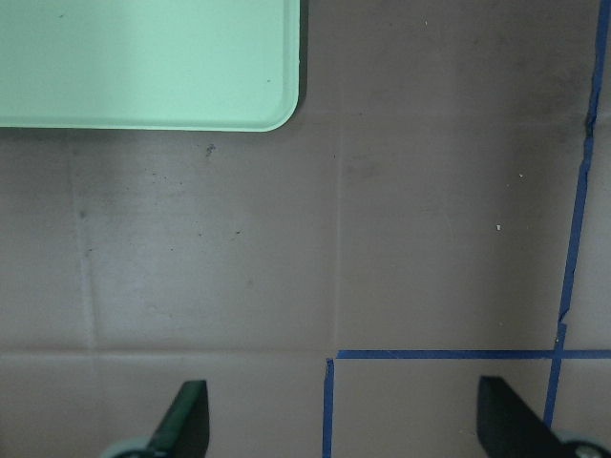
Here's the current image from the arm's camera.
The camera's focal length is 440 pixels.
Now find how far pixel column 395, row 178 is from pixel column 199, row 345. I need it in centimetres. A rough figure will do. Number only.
26
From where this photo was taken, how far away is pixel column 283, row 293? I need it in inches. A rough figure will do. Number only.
18
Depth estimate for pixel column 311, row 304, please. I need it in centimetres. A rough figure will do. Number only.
45
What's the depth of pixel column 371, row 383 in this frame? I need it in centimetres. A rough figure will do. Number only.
47
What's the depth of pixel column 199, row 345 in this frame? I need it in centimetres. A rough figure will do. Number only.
46
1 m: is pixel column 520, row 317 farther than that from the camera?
no
